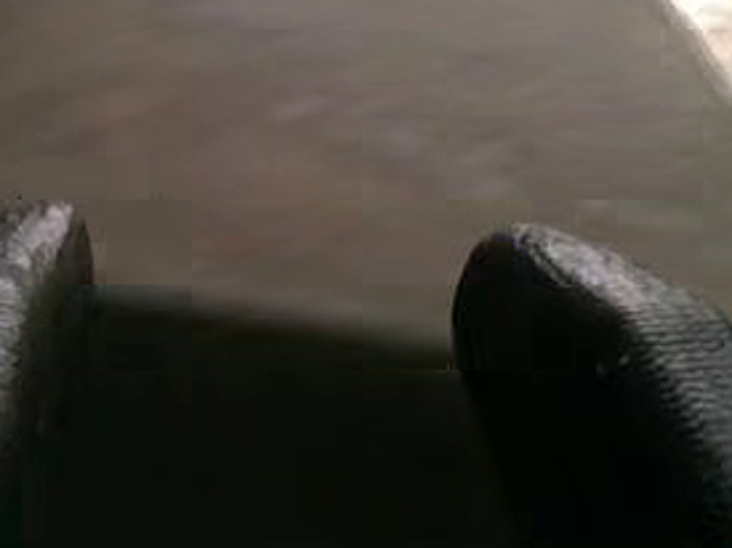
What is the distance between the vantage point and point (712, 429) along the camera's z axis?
0.070 meters

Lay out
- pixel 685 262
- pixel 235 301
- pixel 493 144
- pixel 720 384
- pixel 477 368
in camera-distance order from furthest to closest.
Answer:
pixel 493 144
pixel 685 262
pixel 235 301
pixel 477 368
pixel 720 384

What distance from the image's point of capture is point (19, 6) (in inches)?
9.90

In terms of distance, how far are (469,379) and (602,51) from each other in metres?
0.190

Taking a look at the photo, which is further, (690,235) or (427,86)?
(427,86)

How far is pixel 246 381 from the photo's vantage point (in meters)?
0.165

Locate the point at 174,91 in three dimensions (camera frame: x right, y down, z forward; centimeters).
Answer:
(-4.0, -3.8, 22.3)

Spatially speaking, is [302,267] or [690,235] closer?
[302,267]

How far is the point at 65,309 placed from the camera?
84 millimetres

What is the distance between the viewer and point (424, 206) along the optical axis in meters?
0.199

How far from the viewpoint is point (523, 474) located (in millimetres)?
91

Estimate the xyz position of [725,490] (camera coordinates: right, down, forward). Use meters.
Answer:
(0.020, 0.012, 0.066)

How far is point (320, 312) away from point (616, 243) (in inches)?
2.38

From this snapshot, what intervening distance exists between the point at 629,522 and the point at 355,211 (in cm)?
12.4

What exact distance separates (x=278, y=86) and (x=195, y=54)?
0.90 inches

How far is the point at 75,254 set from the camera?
9.3 cm

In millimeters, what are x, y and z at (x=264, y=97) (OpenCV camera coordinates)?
(-21, -38, 227)

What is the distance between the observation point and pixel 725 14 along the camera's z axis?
31.5 centimetres

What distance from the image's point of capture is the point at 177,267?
16.9cm

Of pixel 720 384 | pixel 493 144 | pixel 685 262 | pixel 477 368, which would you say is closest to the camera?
pixel 720 384

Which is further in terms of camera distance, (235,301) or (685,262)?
(685,262)
